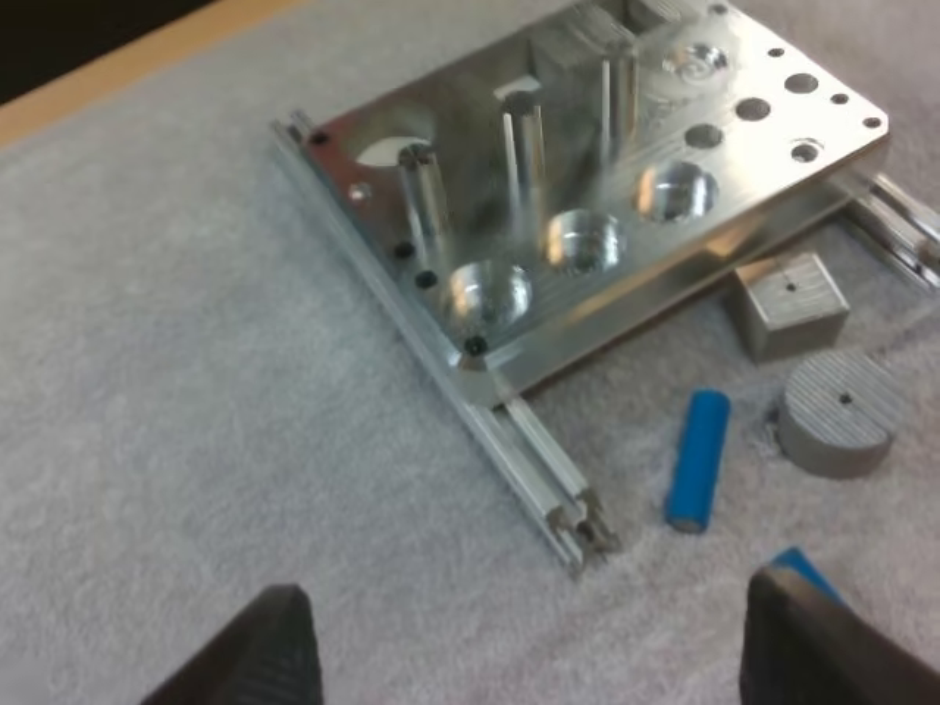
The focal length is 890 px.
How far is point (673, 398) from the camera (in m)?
0.428
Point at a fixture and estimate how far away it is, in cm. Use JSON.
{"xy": [588, 191], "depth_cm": 43.1}
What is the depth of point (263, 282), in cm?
49.7
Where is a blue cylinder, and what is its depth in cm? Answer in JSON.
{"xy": [698, 456], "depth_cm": 39.2}
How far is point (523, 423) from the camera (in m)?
0.403
